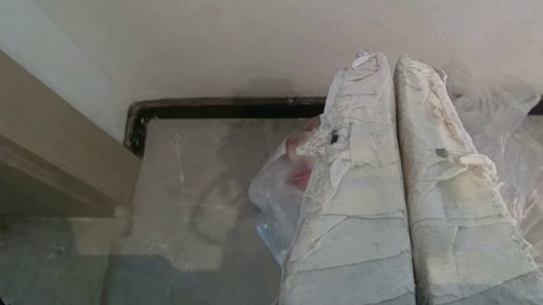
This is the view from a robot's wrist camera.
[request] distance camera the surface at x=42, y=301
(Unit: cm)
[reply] The camera is 75.1cm from the surface at x=42, y=301.
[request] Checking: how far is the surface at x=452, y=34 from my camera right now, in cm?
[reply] Somewhere near 56.1cm.
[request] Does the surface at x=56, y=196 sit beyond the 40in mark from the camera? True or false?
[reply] False
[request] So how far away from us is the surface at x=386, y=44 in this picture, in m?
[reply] Somewhere near 0.594m.
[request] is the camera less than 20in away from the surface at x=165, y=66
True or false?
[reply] False
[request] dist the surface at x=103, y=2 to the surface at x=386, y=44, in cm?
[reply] I'd say 31.1cm.
